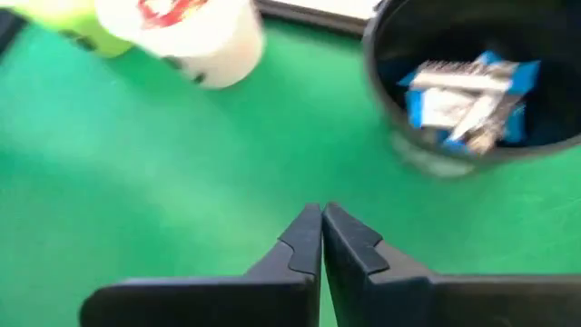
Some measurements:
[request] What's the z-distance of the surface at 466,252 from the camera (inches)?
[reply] That's 9.7 inches.
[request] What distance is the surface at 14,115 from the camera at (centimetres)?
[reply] 44.5 centimetres.
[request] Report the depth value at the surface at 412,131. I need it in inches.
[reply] Depth: 6.9 inches.
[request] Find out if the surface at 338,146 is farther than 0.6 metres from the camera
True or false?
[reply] false
